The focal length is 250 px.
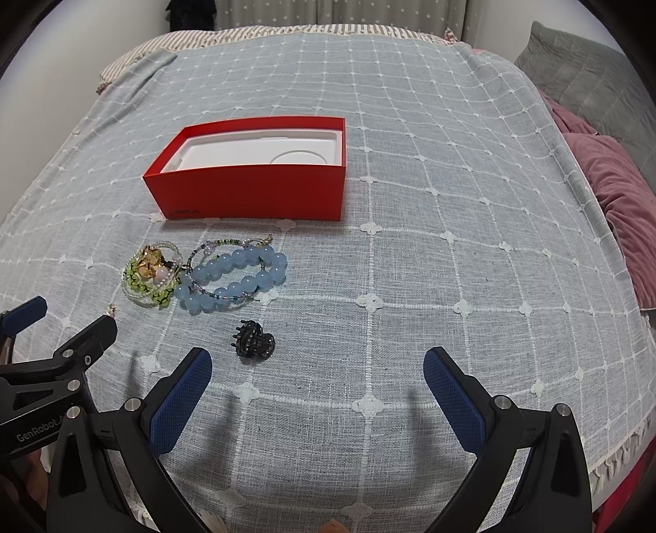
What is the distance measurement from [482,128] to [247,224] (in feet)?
1.782

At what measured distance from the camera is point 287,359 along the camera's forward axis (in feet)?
0.528

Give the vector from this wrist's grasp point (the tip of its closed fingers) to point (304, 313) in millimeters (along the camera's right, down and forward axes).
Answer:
(-13, -10, 51)

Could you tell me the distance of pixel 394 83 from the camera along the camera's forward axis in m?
0.496

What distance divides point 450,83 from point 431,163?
19.63 inches

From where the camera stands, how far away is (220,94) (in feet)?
1.561

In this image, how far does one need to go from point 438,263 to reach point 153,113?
0.731 meters

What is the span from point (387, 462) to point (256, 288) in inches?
6.15

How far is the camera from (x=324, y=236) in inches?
8.68

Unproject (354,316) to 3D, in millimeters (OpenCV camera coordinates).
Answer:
(24, 29, 179)

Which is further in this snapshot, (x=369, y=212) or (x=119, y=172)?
(x=119, y=172)

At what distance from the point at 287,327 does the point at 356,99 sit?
484 mm

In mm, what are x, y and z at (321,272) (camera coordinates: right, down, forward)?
(1, -3, 199)

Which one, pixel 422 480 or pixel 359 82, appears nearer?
pixel 422 480

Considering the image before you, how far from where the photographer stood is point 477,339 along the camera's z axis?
0.166 m

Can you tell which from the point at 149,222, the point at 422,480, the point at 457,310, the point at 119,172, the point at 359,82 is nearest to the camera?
the point at 422,480

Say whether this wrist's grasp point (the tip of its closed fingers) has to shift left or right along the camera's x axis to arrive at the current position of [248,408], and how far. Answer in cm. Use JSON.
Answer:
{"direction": "left", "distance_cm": 4.7}

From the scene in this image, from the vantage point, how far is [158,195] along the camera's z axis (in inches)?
8.11

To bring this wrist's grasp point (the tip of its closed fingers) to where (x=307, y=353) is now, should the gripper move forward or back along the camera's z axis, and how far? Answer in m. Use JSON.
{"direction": "forward", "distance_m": 0.034}

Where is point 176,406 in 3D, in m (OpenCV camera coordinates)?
(-0.052, 0.047, 0.071)

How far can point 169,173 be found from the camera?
0.186 m

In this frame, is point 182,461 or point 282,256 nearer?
point 182,461

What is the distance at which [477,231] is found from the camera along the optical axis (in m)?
0.233

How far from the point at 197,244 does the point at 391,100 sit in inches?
19.57

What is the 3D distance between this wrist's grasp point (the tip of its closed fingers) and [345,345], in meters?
0.042

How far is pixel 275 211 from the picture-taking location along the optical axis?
0.738 ft

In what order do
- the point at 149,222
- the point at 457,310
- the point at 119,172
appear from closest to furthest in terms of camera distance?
1. the point at 457,310
2. the point at 149,222
3. the point at 119,172
